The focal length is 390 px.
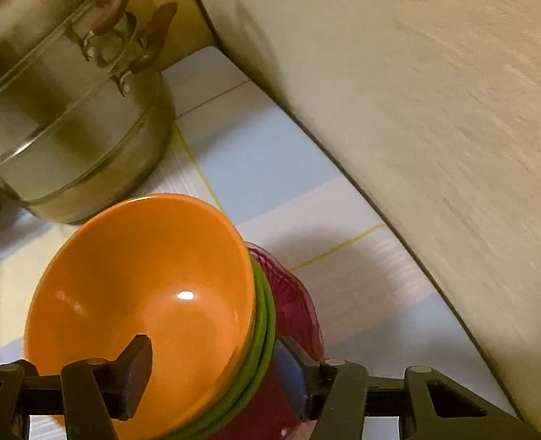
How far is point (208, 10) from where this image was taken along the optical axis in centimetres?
56.4

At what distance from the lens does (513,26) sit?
11.5cm

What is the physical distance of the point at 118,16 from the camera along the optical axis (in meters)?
0.306

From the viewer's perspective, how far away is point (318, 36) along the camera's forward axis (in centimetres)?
28.8

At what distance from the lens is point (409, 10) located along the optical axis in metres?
0.170

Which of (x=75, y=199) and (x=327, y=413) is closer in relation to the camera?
(x=327, y=413)

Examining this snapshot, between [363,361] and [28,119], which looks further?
[28,119]

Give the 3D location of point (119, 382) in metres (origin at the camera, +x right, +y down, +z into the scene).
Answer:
(-0.037, 0.041, 0.089)

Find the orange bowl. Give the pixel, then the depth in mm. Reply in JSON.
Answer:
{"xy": [156, 287], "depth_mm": 271}

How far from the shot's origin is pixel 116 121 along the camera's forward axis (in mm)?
400

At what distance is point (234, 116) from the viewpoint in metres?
0.498

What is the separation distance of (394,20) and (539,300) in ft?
0.558

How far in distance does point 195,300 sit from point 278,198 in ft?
0.566

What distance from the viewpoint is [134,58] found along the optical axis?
391 mm

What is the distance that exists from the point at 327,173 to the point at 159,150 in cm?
21.1

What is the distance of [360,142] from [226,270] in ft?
0.584

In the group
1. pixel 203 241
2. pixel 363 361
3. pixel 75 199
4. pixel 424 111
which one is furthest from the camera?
pixel 75 199

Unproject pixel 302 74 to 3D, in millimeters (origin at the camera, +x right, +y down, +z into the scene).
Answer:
(35, -144, 375)

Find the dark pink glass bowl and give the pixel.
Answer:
[293, 308]
